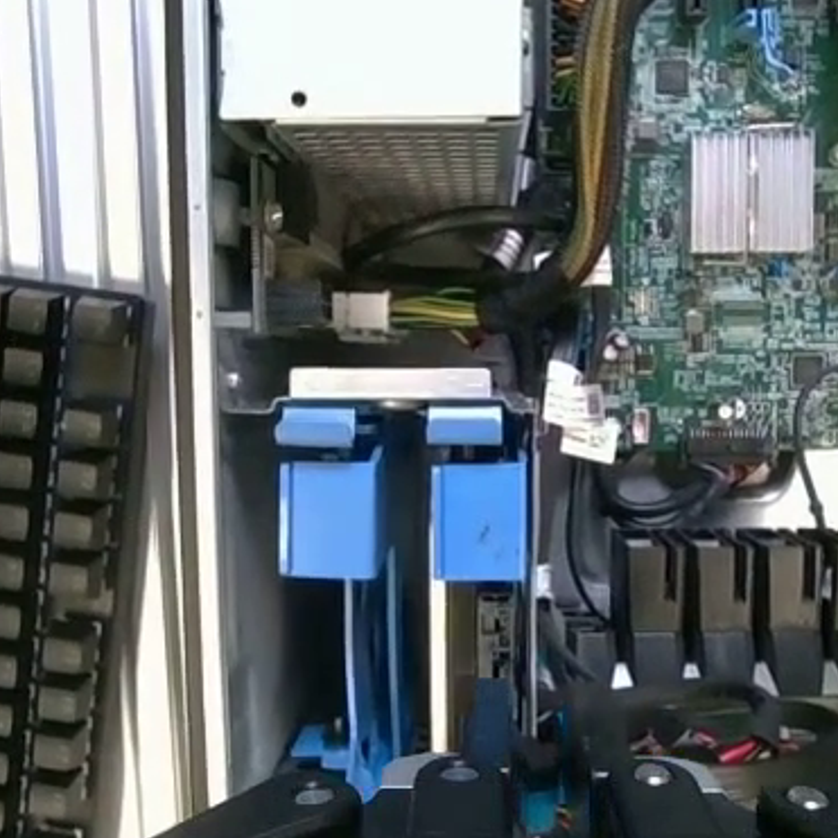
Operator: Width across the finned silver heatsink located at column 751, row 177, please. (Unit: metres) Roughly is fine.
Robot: 0.04 m
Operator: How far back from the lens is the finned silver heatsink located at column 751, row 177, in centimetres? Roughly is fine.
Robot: 32 cm
